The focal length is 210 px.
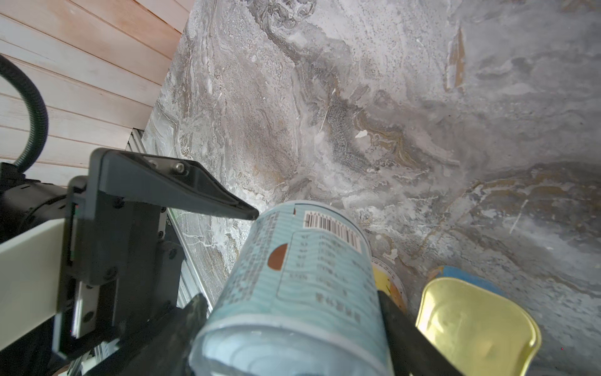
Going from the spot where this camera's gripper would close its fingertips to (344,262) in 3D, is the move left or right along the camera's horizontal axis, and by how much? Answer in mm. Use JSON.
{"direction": "right", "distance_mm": 23}

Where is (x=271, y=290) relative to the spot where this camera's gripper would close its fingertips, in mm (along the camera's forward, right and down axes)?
(-27, -4, -19)

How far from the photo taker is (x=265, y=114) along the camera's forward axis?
1.012 ft

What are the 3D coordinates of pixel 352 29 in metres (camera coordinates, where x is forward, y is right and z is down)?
(0.240, 0.076, -0.166)

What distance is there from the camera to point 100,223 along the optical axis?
0.365 ft

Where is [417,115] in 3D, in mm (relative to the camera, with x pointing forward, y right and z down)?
(197, 123, -61)

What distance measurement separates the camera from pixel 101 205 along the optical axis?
0.362ft

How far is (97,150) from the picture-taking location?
4.25 inches

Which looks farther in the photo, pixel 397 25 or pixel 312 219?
pixel 397 25

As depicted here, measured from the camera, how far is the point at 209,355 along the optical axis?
6.4 cm

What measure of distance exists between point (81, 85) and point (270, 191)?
52.9 centimetres

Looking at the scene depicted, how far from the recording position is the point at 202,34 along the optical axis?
0.423 meters

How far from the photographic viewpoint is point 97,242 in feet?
0.367

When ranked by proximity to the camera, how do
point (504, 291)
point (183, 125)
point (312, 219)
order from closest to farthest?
point (312, 219), point (504, 291), point (183, 125)

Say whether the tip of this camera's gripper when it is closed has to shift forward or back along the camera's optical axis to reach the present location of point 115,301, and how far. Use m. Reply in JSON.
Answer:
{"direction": "forward", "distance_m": 0.037}

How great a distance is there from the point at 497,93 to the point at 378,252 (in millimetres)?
157

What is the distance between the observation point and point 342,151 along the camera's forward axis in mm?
236

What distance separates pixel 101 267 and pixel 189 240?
294mm

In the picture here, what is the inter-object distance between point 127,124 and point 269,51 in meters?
0.496

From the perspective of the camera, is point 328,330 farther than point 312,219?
No

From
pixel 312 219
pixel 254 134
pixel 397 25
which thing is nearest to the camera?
pixel 312 219

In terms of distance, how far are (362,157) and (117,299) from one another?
22.9cm

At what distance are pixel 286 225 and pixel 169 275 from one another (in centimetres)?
12.6

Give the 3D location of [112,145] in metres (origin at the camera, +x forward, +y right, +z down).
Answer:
(0.591, -0.488, -0.101)

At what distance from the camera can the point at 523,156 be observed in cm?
15.6

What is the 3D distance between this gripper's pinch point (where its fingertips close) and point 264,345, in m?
0.036
